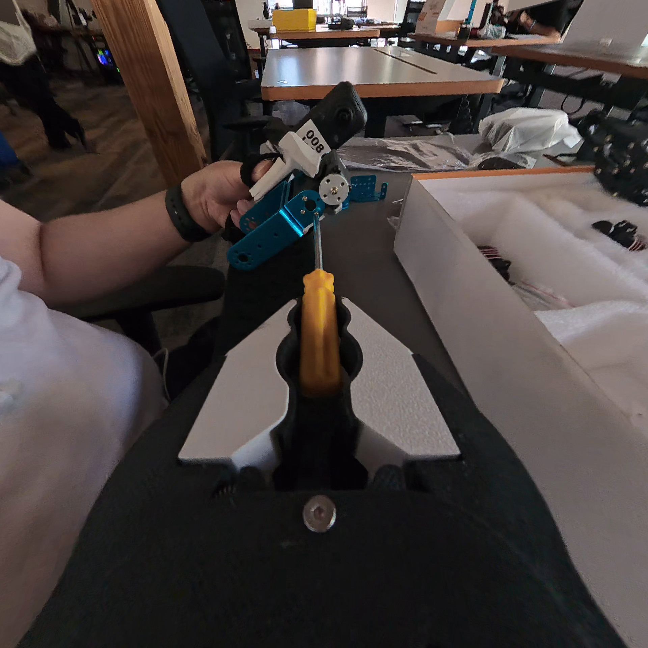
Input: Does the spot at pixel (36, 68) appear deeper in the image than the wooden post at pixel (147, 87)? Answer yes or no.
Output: Yes.
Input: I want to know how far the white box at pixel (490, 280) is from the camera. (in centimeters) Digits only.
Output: 17.9
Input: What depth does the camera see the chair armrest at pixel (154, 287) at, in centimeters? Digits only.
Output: 42.5
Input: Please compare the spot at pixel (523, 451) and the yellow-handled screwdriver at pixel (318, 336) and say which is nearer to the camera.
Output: yellow-handled screwdriver at pixel (318, 336)
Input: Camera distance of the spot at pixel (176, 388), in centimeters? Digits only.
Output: 30.1
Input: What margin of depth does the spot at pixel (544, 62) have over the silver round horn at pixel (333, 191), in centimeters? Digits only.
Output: 130.4
